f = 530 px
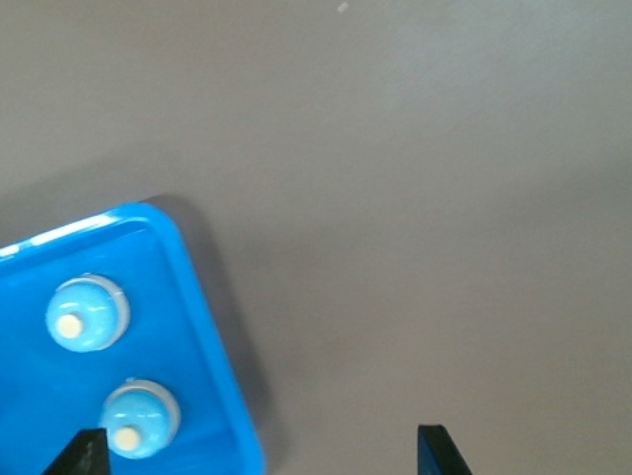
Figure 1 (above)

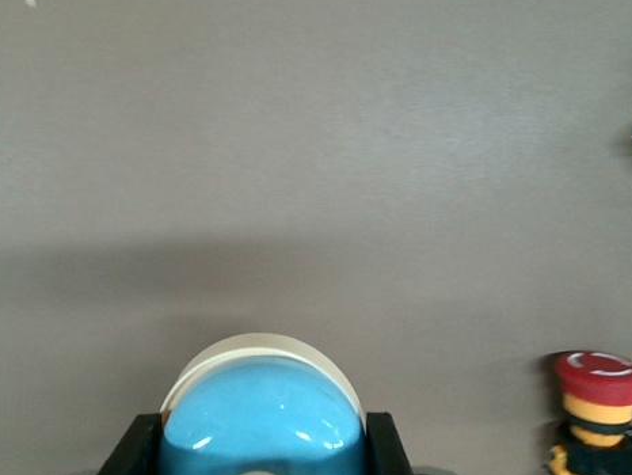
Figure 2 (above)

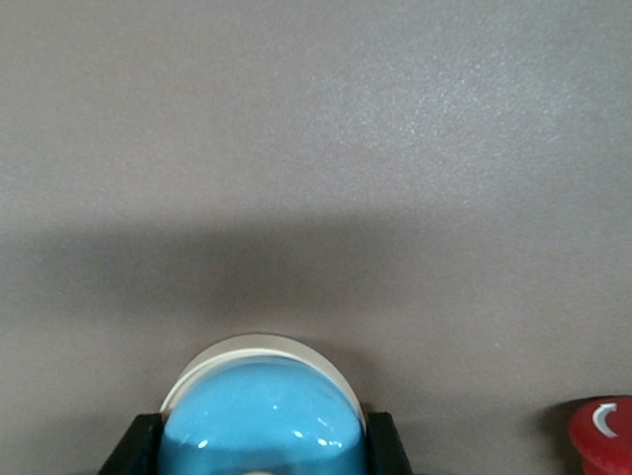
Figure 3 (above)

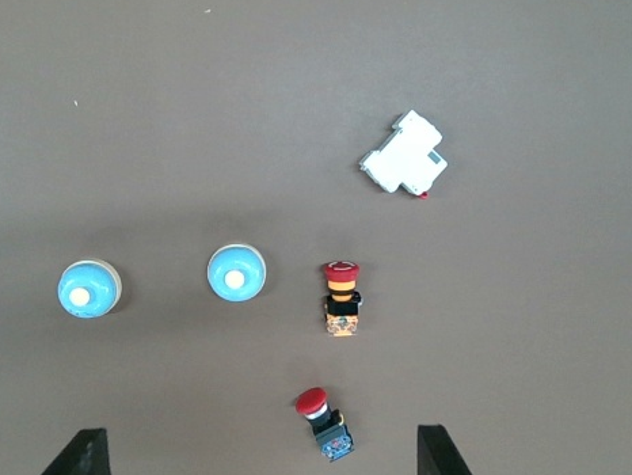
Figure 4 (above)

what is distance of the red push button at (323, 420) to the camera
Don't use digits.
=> fifty-nine centimetres
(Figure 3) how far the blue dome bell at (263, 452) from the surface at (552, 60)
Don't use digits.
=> thirteen centimetres
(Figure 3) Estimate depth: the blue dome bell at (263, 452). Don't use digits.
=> thirteen centimetres
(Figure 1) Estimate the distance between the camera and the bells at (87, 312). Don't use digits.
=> forty-one centimetres
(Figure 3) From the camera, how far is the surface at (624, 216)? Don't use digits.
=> fifteen centimetres
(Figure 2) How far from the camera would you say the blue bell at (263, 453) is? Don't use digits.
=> thirteen centimetres
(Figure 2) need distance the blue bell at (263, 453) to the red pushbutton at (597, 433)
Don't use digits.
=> nineteen centimetres
